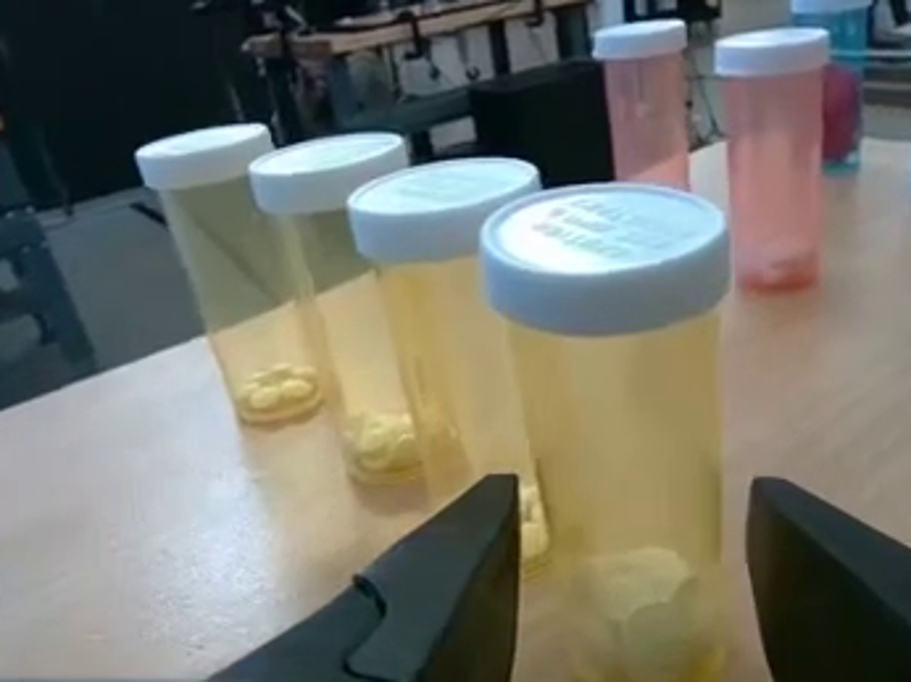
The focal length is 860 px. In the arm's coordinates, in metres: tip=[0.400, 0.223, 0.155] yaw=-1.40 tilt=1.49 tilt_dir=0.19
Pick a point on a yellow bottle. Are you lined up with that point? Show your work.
Yellow bottle: at (614, 427)
Going straight down, the gripper lands at: (650, 519)
Gap right in the image ≈ -0.003 m
Gap up in the image ≈ -0.014 m (as if seen from straight overhead; perspective puts the point's pixel above the landing spot)
Image right, in the arm's axes = (cos(yaw), sin(yaw)) = (cos(-1.40), sin(-1.40)) = (0.170, -0.985)
Image up, in the arm's axes = (-sin(yaw), cos(yaw)) = (0.985, 0.170)
Move = gap right × image right + gap up × image up = -0.003 × (0.170, -0.985) + (-0.014) × (0.985, 0.170) = (-0.014, 0.001) m
Target = tip + move = (0.400, 0.223) + (-0.014, 0.001) = (0.386, 0.224) m
Length of the move = √((-0.014)² + 0.001²) = 0.014 m
Lined up (within 0.02 m)? 0.014 < 0.02, so yes
